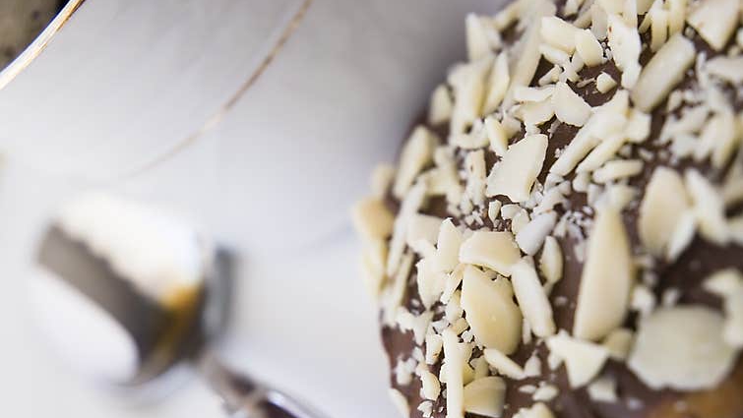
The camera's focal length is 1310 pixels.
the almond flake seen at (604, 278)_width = 6 mm
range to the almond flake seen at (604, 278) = 146 mm
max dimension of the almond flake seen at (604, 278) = 15 mm
